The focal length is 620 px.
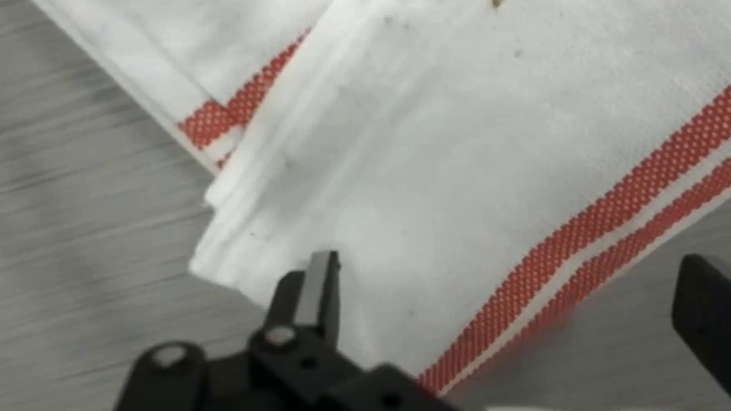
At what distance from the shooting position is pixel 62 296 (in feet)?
0.656

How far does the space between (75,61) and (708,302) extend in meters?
0.172

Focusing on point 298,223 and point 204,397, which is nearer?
point 204,397

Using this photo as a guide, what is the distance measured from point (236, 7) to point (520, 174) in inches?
3.33

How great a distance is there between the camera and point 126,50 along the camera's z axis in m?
0.160

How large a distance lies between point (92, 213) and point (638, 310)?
17.2cm

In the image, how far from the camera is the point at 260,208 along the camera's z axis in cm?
16.7

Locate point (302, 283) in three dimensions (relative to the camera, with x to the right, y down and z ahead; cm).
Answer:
(-1.5, 1.8, 14.4)

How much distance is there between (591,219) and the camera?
0.164 metres

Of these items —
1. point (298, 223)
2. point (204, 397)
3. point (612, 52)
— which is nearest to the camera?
point (204, 397)

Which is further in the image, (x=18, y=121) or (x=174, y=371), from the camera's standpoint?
(x=18, y=121)

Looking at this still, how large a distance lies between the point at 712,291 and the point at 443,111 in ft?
0.258

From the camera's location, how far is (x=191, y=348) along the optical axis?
0.109 meters

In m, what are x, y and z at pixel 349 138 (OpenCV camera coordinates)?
(-0.004, -0.017, 0.160)

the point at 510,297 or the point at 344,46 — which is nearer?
the point at 344,46

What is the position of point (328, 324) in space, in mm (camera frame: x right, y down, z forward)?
(-8, 25, 129)

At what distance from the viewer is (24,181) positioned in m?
0.183

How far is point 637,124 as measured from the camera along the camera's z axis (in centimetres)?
15.3

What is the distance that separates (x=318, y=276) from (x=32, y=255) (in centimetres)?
10.4

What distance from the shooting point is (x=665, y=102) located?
0.495 ft

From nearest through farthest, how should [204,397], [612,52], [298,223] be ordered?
[204,397], [612,52], [298,223]

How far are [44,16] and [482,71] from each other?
113 mm

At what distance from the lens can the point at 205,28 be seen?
0.521 ft
